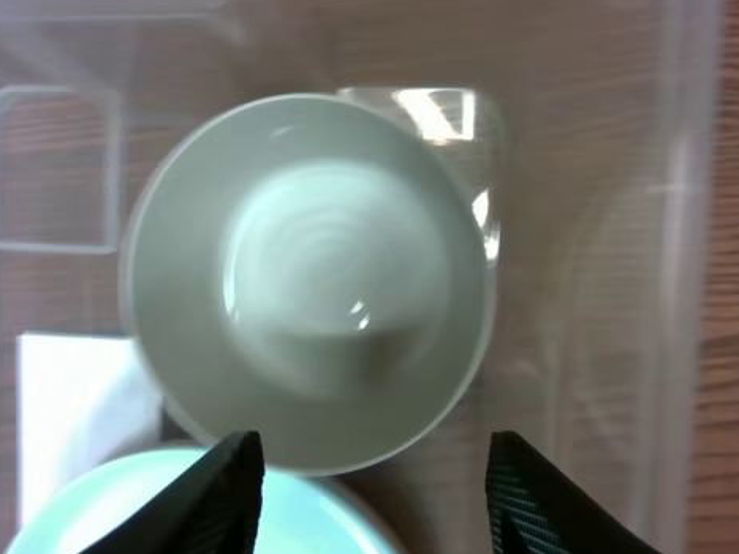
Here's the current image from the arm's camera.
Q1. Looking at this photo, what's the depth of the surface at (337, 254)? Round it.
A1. approx. 9 inches

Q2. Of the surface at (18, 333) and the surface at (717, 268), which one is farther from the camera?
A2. the surface at (18, 333)

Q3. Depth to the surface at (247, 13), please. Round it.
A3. approx. 9 inches

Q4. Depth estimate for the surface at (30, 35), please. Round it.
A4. approx. 9 inches

